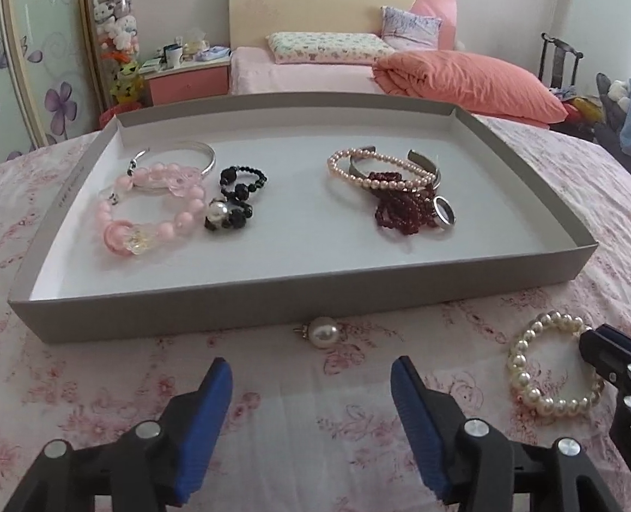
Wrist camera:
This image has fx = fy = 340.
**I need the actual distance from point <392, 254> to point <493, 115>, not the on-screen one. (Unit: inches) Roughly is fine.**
About 46 inches

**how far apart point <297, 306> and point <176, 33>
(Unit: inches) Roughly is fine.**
About 85 inches

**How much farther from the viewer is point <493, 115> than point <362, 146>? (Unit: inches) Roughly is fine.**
About 31 inches

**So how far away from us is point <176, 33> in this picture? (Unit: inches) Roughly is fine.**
About 62 inches

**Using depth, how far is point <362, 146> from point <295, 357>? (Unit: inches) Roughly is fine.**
About 7 inches

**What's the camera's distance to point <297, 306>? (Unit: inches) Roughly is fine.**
About 5 inches

